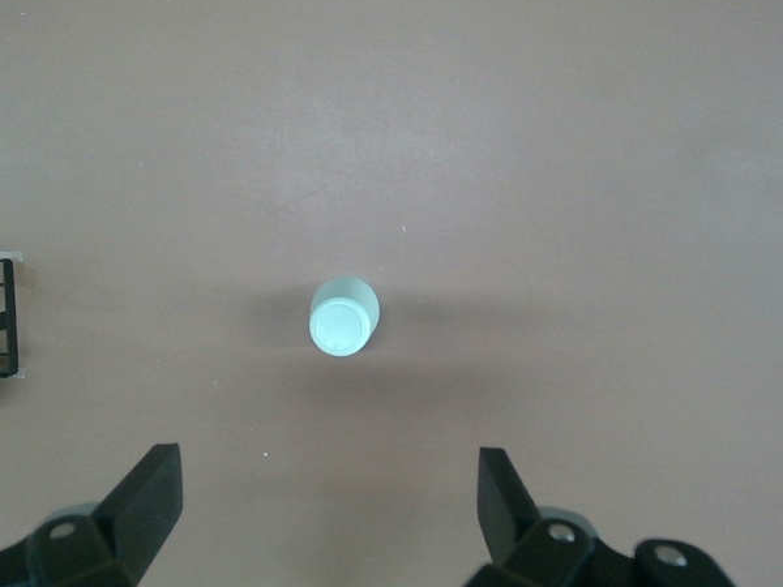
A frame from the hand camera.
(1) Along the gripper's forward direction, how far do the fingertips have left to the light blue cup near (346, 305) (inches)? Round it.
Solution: 12 inches
